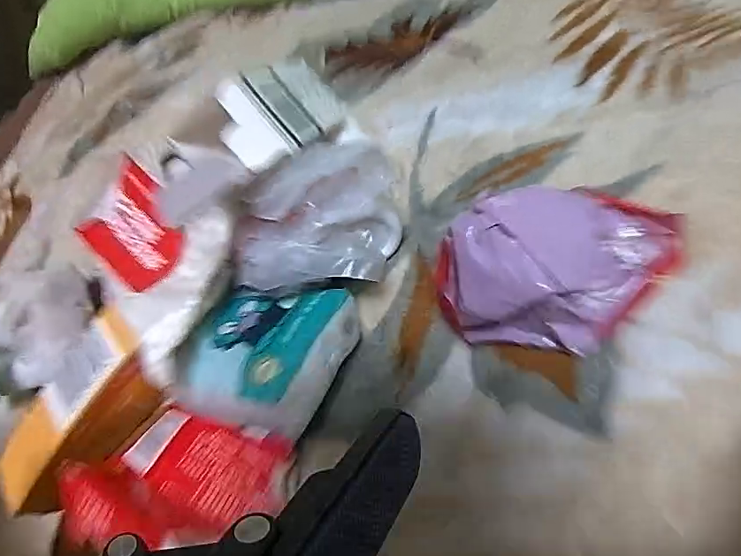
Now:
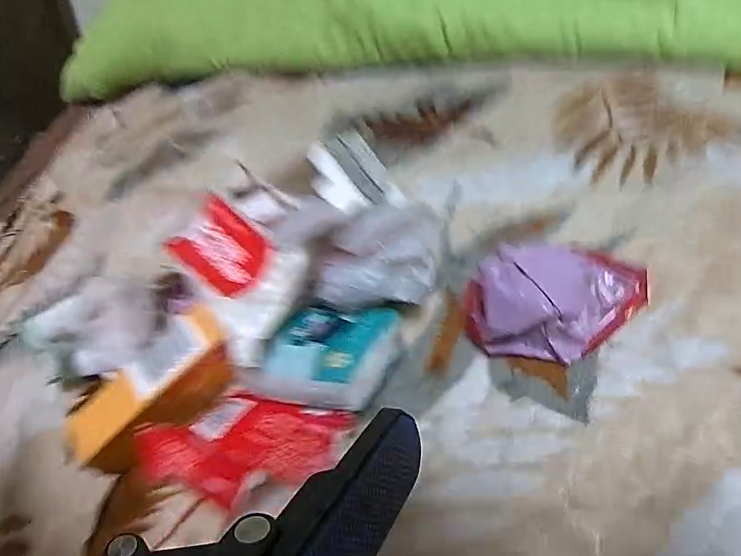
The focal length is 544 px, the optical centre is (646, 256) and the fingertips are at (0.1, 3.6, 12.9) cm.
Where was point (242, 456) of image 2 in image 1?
[176, 492]
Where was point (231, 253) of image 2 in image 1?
[145, 232]
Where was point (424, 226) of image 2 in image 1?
[376, 173]
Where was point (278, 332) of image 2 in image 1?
[199, 332]
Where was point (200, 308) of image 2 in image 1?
[111, 309]
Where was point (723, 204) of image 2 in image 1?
out of view
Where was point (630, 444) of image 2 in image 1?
[666, 467]
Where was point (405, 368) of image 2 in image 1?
[365, 363]
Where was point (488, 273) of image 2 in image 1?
[460, 237]
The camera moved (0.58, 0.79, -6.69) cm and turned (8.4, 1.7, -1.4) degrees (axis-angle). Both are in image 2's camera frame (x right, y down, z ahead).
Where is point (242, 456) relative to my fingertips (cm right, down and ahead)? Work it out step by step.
In image 1: (176, 492)
Lens distortion: too large to triangulate
Estimated depth ≈ 15.8 cm
Right of the camera ≈ -15.8 cm
Down from the camera ≈ 7.8 cm
Offset = (right, down, depth) − fingertips = (-15.8, 7.8, 15.8) − (0.1, 3.6, 12.9) = (-15.9, 4.2, 2.9) cm
Would the fingertips close on that exact spot? no
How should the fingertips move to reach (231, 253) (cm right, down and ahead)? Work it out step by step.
In image 1: (145, 232)
Lens distortion: too large to triangulate
Estimated depth ≈ 20.1 cm
Right of the camera ≈ -19.5 cm
Down from the camera ≈ -0.2 cm
Offset = (right, down, depth) − fingertips = (-19.5, -0.2, 20.1) − (0.1, 3.6, 12.9) = (-19.6, -3.8, 7.2) cm
Would the fingertips close on that exact spot? no
